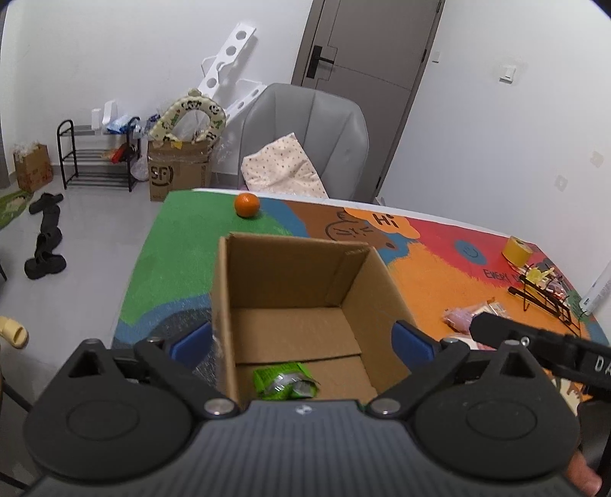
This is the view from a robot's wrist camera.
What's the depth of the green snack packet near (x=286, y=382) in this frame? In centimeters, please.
22.4 centimeters
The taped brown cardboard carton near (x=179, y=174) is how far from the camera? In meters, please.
1.567 meters
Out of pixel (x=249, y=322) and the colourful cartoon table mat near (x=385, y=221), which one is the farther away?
the colourful cartoon table mat near (x=385, y=221)
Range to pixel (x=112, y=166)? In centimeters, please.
165.6 centimeters
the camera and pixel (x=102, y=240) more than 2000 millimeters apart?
no
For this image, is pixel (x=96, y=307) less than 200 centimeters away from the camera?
yes
